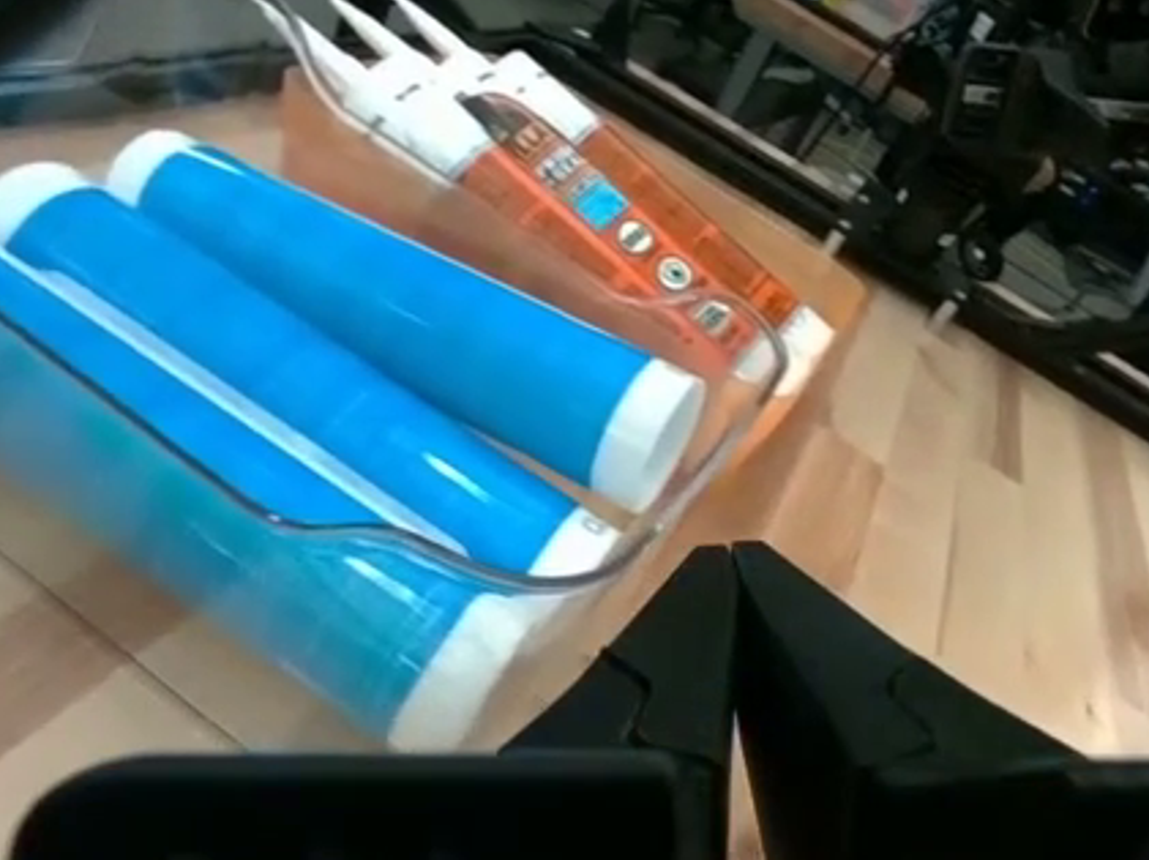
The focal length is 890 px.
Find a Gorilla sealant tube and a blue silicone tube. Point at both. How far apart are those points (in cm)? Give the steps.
Gorilla sealant tube: pixel (506, 75), depth: about 43.1 cm
Blue silicone tube: pixel (519, 369), depth: about 27.6 cm
Difference across the image: about 15.8 cm
Depth difference = 43.1 - 27.6 = 15.5 cm
Straight-line distance = sqrt(difference across the image^2 + depth difference^2) = sqrt(15.8^2 + 15.5^2) = 22.1 cm
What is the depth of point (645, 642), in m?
0.077
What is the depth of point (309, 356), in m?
0.261
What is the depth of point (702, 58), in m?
3.339
